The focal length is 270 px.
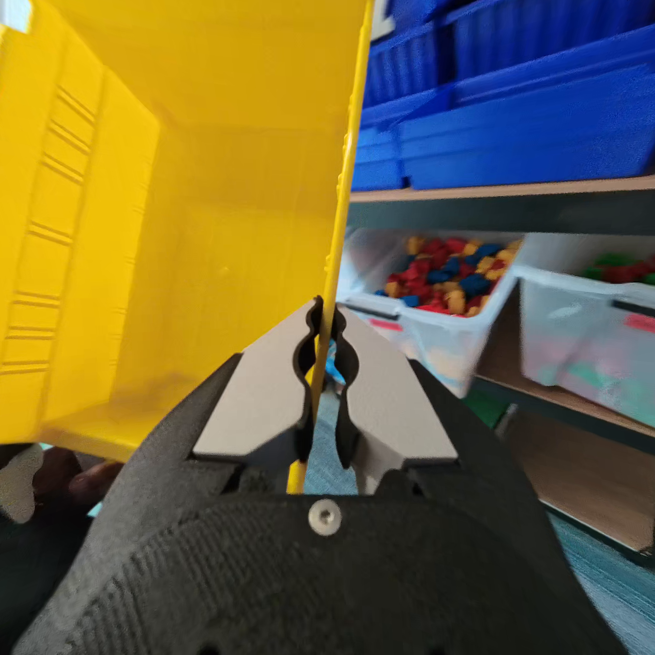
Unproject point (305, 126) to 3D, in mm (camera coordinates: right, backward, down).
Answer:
(-18, -231, -169)

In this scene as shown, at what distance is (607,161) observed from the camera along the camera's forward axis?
12.00 inches

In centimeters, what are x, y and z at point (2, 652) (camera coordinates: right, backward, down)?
(-20.1, -17.0, 20.1)

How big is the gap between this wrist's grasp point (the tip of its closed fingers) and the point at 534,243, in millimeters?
507

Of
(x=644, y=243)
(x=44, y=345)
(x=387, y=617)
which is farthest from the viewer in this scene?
(x=644, y=243)

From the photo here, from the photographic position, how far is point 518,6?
0.406 metres

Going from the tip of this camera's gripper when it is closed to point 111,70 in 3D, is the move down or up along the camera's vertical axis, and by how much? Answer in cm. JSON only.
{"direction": "up", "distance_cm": 17.7}

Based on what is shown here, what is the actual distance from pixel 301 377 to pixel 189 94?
0.262 metres

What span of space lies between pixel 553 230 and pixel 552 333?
21.0 cm

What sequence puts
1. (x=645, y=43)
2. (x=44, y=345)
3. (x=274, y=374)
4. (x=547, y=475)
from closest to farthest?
1. (x=274, y=374)
2. (x=44, y=345)
3. (x=645, y=43)
4. (x=547, y=475)

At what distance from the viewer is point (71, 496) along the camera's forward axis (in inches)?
9.36

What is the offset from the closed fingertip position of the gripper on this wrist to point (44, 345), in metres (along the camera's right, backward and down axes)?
(-0.197, -0.039, 0.027)

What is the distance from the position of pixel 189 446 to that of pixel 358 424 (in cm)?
4.2

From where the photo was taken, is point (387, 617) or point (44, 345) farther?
point (44, 345)

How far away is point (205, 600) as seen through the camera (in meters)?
0.041

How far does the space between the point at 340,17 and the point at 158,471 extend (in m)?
0.244

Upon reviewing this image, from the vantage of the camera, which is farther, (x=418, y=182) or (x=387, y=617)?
(x=418, y=182)

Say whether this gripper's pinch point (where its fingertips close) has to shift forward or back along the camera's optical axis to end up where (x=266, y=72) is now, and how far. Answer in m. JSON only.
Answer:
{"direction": "forward", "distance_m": 0.045}

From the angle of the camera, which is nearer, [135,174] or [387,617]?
[387,617]

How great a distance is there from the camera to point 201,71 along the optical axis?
0.662 feet

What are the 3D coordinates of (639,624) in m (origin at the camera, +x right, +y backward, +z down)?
(0.873, -0.769, 0.831)

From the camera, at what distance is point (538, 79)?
426 mm

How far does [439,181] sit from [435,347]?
288 millimetres

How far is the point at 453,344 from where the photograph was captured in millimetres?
492

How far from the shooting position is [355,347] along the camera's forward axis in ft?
0.324

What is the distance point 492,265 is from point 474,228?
15.52 inches

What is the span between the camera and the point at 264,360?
3.65 inches
